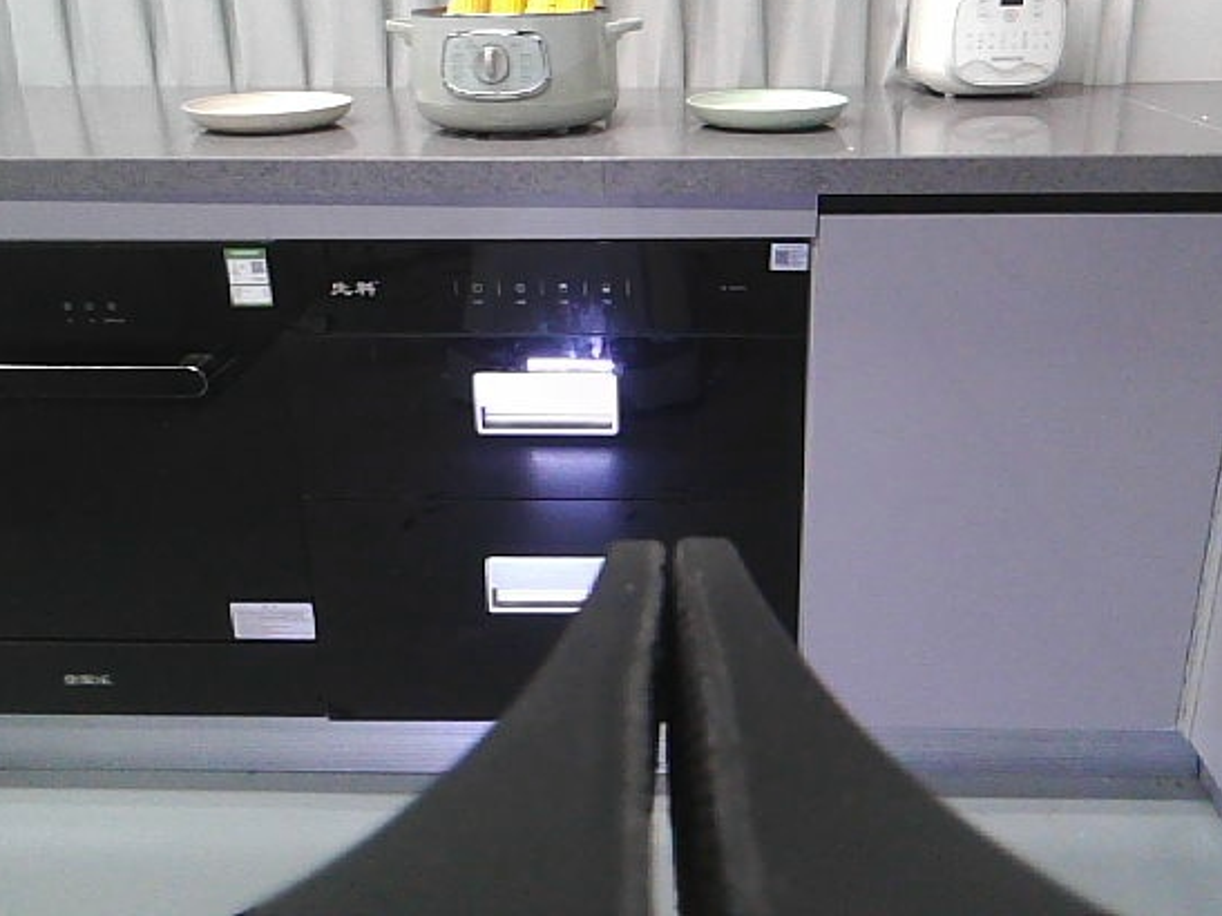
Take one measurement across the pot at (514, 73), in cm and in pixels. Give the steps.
True size ≈ 12.3 cm
Opposite edges: (514, 16), (514, 130)
Apparent size = 130 - 16 = 114 px
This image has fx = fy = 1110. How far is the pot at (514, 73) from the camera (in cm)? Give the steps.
Distance from the camera = focal length · true size / apparent size = 1110 · 12.3 / 114 = 119.8 cm
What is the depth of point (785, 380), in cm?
124.2
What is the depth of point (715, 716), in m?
0.083
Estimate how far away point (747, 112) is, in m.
1.271
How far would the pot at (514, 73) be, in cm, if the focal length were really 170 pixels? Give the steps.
Distance from the camera = focal length · true size / apparent size = 170 · 12.3 / 114 = 18.3 cm
